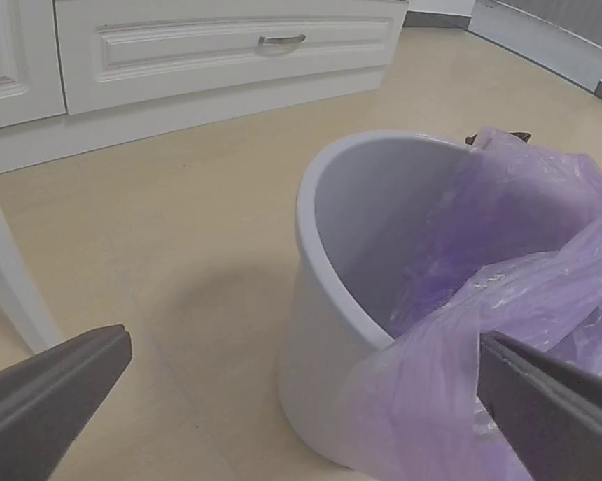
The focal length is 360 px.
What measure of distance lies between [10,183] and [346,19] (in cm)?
71.3

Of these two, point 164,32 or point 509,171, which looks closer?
point 509,171

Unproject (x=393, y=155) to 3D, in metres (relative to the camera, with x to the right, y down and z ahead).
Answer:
(0.075, -0.067, 0.283)

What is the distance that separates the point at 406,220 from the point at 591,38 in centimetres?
602.1

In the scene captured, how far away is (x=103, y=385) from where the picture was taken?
8.6 cm

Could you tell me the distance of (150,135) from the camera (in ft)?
1.981

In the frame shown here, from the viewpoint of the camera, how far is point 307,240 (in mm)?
183

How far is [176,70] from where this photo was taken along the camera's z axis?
1.741 ft

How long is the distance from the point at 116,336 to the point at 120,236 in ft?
1.344

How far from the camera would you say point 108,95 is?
0.486 m

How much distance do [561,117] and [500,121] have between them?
0.460m

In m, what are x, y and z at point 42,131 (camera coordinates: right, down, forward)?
(-0.397, -0.149, 0.461)

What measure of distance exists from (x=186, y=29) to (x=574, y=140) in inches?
48.37

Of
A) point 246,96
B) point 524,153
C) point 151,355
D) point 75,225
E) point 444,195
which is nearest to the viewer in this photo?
point 524,153

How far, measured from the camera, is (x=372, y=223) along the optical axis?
30.8 cm

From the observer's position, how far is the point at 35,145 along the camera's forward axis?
469 millimetres

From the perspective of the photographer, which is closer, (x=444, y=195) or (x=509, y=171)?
(x=509, y=171)

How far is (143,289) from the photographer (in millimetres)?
411

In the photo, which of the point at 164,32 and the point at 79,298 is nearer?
the point at 79,298

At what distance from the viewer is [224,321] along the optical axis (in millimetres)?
410

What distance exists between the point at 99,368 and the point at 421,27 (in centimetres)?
222.1

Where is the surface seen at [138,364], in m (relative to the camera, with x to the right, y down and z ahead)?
(-0.163, 0.132, 0.353)

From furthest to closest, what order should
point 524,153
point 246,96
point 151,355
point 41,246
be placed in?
point 246,96
point 41,246
point 151,355
point 524,153
